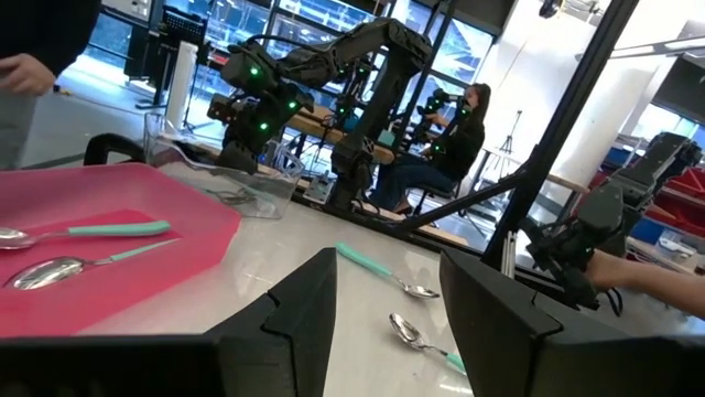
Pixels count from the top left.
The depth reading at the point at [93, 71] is 408.1 cm.
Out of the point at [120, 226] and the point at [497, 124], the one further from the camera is the point at [497, 124].
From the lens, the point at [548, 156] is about 72.5 cm away.
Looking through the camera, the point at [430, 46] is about 69.5 cm away.
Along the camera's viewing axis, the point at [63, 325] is 27.9 cm out.
